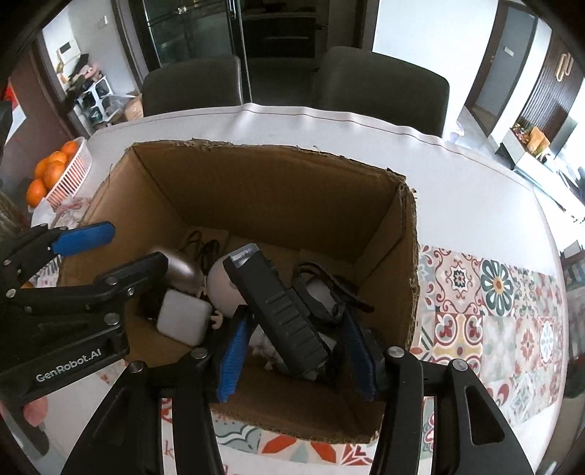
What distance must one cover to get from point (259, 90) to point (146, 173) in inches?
89.41

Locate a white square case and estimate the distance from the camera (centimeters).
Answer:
(184, 315), 17.6 centimeters

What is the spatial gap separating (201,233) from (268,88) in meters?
2.252

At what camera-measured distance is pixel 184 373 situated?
2.51 inches

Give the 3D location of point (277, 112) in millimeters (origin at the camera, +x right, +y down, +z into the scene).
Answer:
(-39, -294, 411)

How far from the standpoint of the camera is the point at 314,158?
0.133 metres

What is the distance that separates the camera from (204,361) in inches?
2.81

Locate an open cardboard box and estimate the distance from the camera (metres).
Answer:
(388, 226), 0.148 metres

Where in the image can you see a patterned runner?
(494, 310)

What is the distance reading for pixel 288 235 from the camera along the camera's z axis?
235 mm

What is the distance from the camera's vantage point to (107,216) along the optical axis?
5.74 inches

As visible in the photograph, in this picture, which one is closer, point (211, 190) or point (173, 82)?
point (211, 190)

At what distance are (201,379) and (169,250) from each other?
0.153m

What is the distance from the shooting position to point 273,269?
0.116 m

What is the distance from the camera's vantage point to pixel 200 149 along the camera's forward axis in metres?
0.145

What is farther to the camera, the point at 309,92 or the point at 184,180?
the point at 309,92

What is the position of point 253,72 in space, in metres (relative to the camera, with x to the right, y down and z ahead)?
(-0.526, -2.211, 2.088)

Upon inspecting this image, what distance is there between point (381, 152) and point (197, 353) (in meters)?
0.405

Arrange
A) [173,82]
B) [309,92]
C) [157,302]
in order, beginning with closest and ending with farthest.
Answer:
[157,302] → [173,82] → [309,92]

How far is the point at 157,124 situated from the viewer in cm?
43.2
